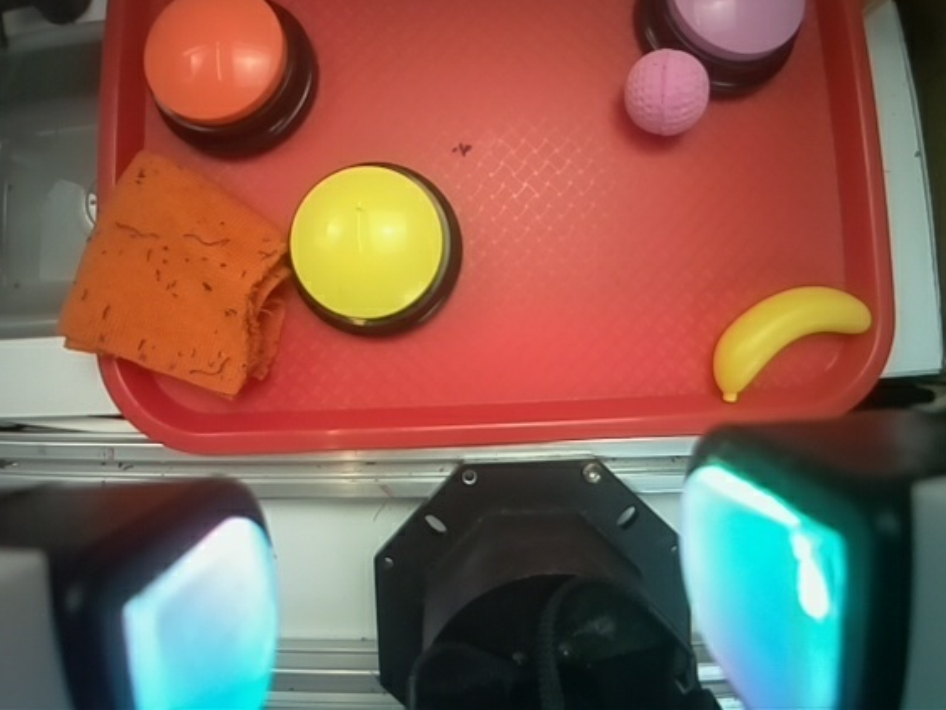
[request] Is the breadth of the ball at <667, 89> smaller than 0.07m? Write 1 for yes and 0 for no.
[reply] 1
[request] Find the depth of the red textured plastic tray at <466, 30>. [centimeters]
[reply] About 29cm.
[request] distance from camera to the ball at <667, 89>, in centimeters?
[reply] About 26cm.
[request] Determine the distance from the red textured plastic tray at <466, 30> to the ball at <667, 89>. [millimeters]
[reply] About 112mm.
